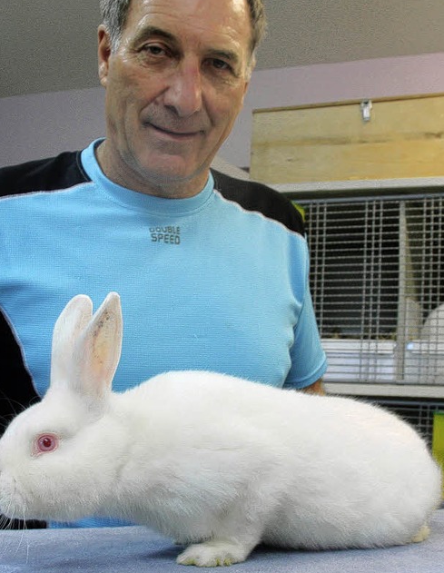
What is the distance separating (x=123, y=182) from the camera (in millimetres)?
1386

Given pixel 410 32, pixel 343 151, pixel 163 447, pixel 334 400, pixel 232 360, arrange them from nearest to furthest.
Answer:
pixel 163 447
pixel 334 400
pixel 232 360
pixel 343 151
pixel 410 32

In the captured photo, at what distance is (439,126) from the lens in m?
2.69

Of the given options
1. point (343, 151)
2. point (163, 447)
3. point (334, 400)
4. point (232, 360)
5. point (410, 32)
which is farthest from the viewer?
point (410, 32)

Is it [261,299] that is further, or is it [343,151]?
[343,151]

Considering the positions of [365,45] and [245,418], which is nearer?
[245,418]

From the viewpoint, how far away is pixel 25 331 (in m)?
1.27

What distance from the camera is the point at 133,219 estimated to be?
4.47ft

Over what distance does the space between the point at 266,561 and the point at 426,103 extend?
2060 millimetres

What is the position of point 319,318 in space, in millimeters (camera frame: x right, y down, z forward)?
(335, 110, 2854)

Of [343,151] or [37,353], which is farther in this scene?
[343,151]

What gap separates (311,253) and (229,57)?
1.67m

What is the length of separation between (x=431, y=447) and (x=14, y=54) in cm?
288

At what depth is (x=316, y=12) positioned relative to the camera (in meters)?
3.50

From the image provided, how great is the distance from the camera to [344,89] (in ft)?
13.0

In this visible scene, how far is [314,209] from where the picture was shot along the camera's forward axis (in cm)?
282

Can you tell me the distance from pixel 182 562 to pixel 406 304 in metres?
1.90

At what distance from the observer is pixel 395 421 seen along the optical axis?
1161 millimetres

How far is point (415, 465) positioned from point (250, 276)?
18.2 inches

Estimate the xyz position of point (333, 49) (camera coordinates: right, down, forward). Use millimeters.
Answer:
(517, -1095, 3851)

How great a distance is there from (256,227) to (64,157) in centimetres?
36

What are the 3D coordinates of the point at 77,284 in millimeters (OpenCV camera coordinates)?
(-221, -3, 1279)

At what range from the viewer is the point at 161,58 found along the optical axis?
1268 millimetres
